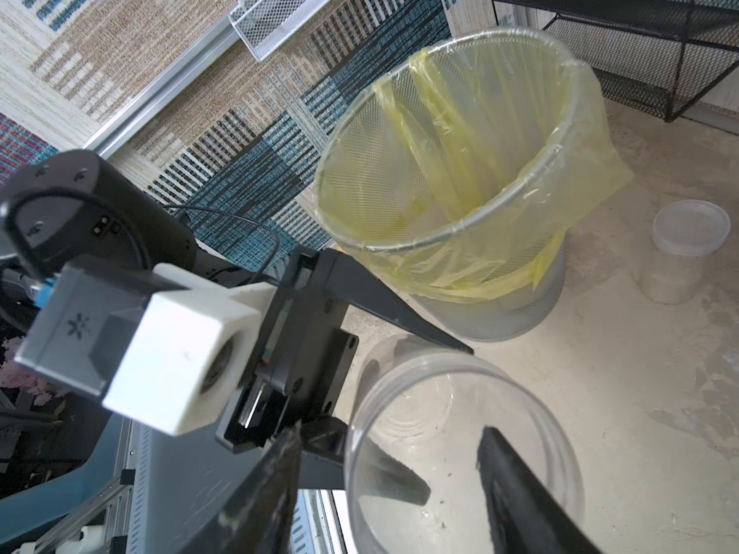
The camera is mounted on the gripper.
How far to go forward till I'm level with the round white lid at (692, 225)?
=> 22.8 cm
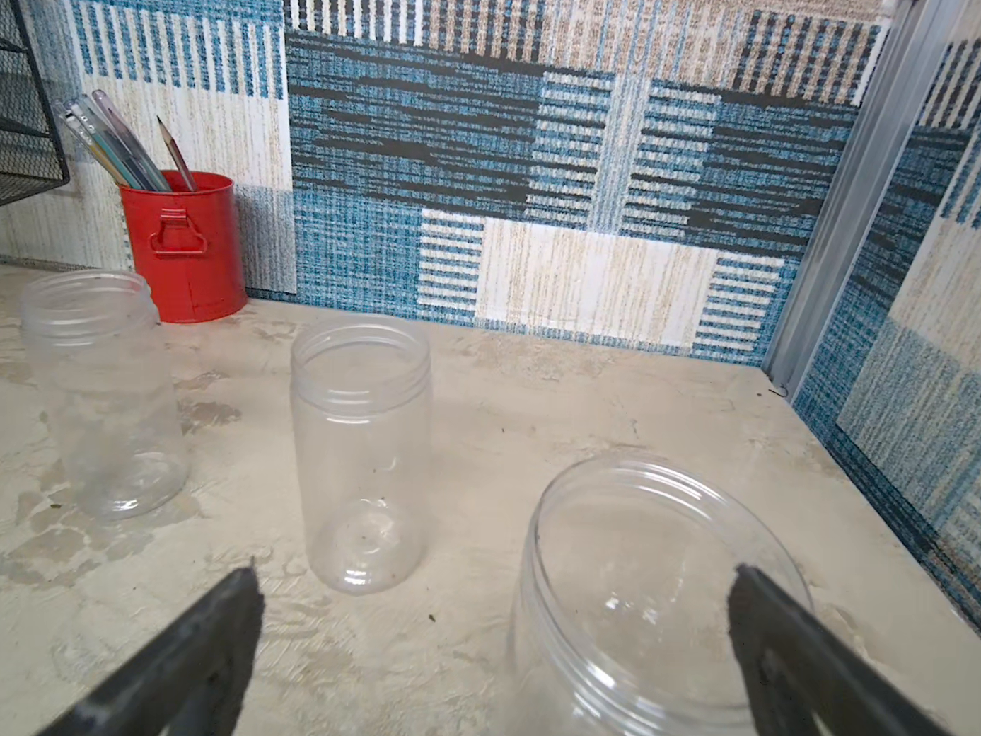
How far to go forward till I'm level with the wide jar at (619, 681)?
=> 0.7 cm
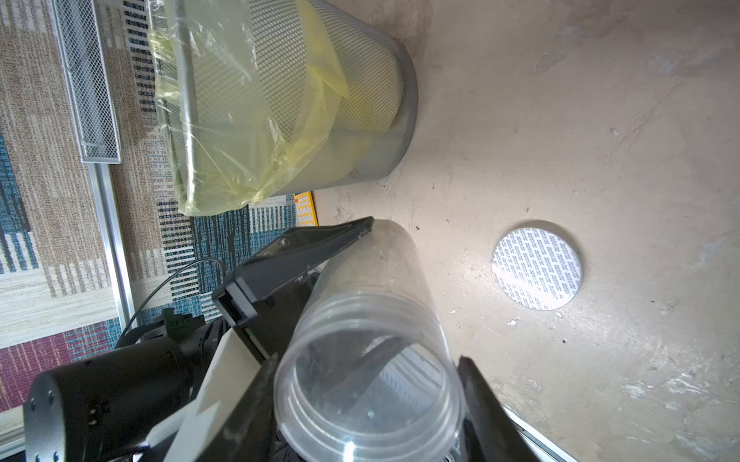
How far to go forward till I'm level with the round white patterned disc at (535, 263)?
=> 17.2 cm
